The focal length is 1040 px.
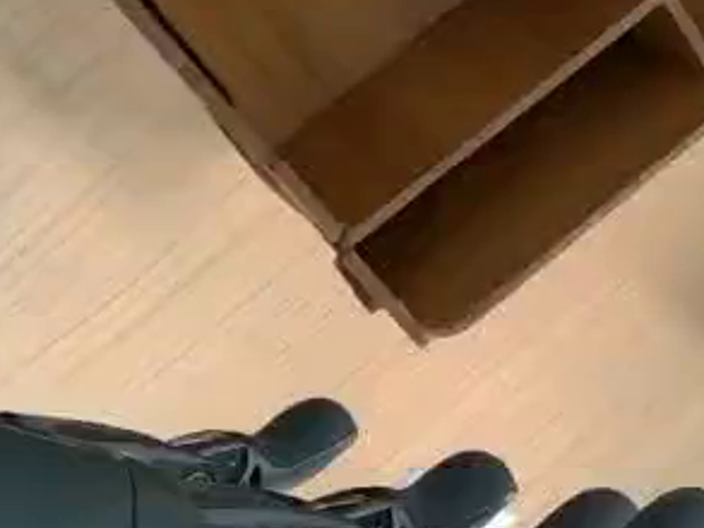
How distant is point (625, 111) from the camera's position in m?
0.260

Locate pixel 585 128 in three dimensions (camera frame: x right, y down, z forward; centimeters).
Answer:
(6.1, -3.5, 26.3)

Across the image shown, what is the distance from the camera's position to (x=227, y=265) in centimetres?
38.8

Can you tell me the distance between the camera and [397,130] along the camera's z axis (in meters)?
0.262

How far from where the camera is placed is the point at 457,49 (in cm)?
27.0

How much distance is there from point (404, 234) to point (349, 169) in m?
0.025

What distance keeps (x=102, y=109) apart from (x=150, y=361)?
103 mm

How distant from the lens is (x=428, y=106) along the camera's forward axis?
0.854 ft

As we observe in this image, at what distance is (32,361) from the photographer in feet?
1.225

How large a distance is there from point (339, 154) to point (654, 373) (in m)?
0.313

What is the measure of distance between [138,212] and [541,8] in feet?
0.537

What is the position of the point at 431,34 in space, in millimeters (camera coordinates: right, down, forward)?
(22, -63, 283)

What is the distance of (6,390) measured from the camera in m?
0.376

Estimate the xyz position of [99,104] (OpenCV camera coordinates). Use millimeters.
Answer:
(-78, -50, 336)

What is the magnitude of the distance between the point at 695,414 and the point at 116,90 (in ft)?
1.208

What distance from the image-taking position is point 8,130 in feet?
1.079

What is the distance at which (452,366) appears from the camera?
0.464m
